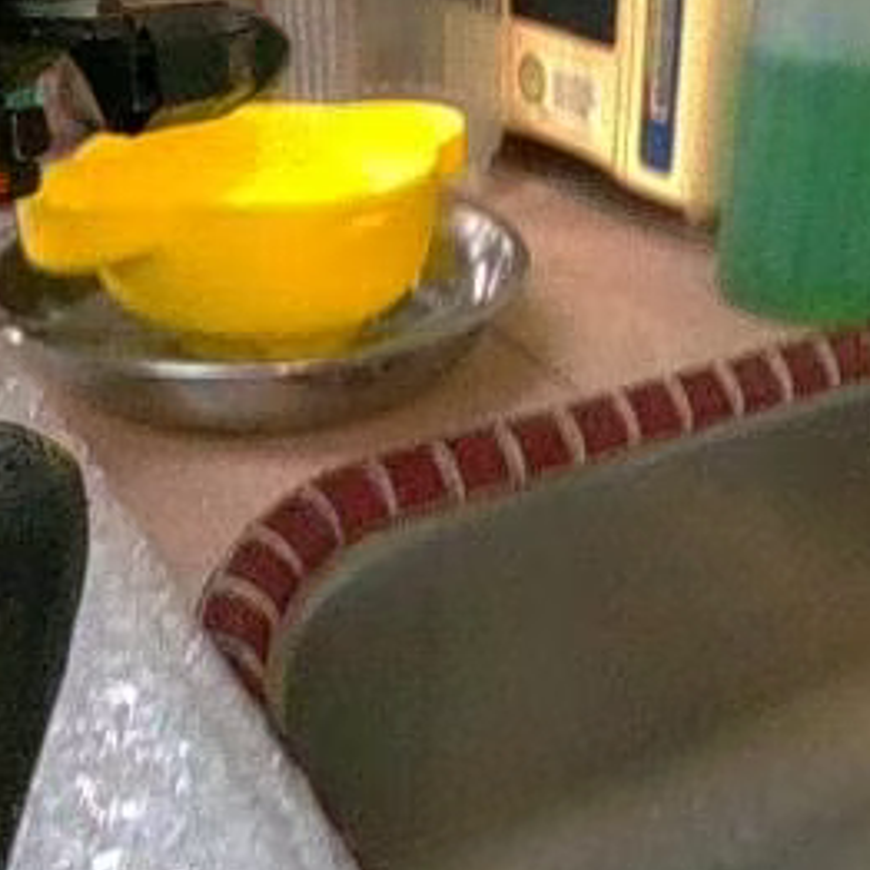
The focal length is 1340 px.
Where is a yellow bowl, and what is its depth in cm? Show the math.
Pixel: (257, 230)
Edges: (21, 229), (433, 229)
Apparent size = 433 - 21 = 412 px
Real size ≈ 11.0 cm
Distance from the camera = focal length · real size / apparent size = 1340 · 11.0 / 412 = 35.8 cm
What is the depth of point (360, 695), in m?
0.339
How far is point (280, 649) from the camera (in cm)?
29.7
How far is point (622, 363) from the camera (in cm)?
39.2
